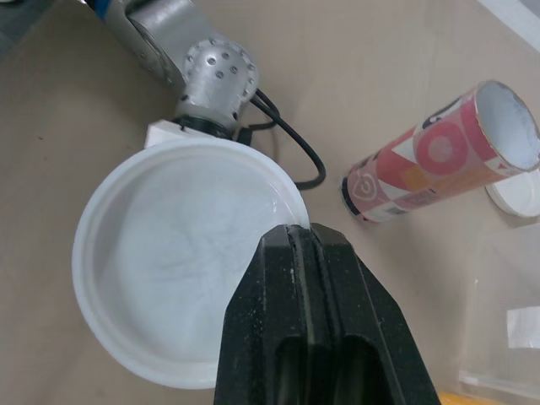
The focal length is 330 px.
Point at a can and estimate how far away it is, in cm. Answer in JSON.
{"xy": [481, 141], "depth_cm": 19.8}
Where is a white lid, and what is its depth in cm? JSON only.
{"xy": [516, 194], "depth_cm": 43.9}
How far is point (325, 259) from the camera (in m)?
0.069
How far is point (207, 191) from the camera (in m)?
0.108
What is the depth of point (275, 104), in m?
0.332
